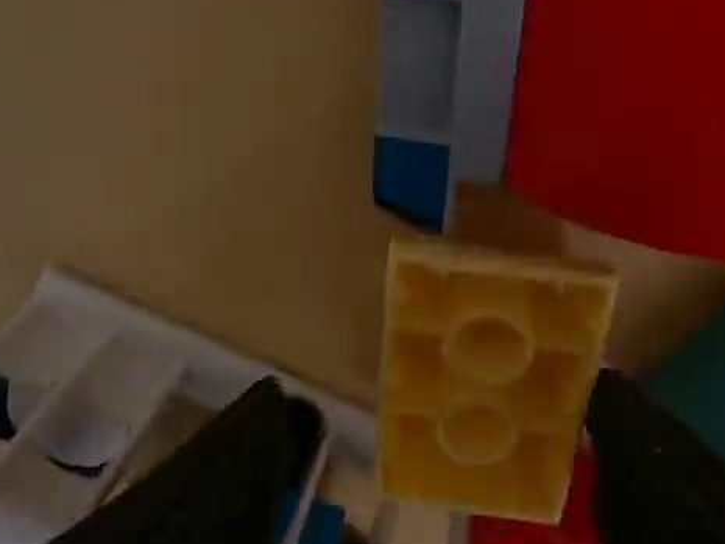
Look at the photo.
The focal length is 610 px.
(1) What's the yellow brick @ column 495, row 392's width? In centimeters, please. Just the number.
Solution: 3.2
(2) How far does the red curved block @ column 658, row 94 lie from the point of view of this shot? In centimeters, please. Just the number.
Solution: 7.3
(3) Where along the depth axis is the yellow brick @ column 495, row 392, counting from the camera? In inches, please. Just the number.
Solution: 3.7
